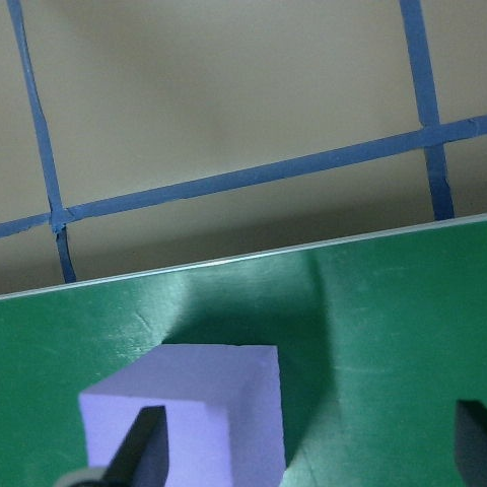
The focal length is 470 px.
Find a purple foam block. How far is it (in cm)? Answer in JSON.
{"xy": [217, 391], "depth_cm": 17.7}
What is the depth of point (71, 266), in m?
0.322
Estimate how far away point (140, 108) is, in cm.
29.6
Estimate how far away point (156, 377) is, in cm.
19.4
